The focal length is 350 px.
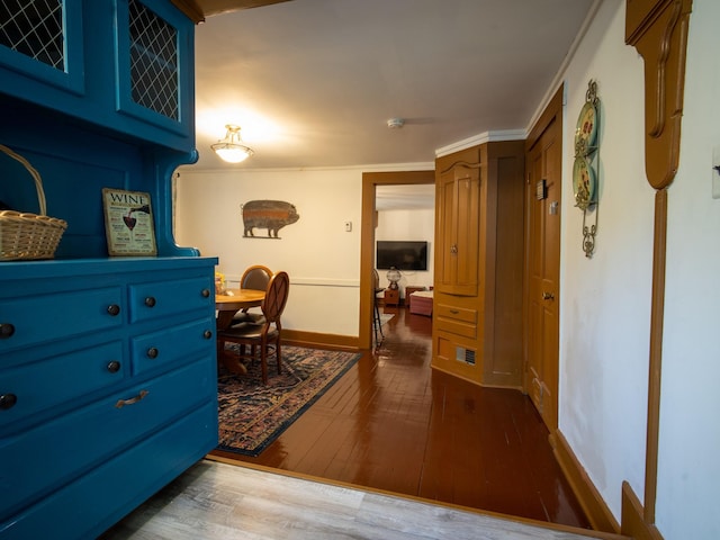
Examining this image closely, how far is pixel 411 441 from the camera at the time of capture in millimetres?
2227

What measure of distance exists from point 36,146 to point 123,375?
76cm

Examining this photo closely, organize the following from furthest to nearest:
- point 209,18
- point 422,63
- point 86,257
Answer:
point 422,63 > point 209,18 > point 86,257

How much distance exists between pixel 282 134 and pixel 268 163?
126 cm

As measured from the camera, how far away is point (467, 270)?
131 inches

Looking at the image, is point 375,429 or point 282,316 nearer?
point 375,429

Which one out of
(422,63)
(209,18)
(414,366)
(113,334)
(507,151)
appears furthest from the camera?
(414,366)

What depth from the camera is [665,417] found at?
1.01m

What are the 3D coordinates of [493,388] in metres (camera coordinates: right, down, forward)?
(1.20, 1.07, 3.15)

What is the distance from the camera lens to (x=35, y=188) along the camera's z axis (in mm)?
1097

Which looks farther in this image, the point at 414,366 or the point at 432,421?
the point at 414,366

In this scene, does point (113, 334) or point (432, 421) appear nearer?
point (113, 334)

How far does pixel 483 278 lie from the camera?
10.5ft

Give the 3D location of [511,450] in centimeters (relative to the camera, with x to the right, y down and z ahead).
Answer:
(93, 111, 215)

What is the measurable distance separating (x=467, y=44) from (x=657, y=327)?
1.57 m

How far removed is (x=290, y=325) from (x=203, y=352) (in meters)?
3.53

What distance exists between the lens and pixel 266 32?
1.73m

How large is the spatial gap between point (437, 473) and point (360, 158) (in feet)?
10.7

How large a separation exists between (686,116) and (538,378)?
2183mm

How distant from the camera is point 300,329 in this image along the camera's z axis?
15.7 feet

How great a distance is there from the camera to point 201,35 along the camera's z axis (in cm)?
176

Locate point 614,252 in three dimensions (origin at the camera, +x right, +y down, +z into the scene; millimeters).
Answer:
(1015, -69, 1393)

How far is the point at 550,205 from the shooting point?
2.32 meters
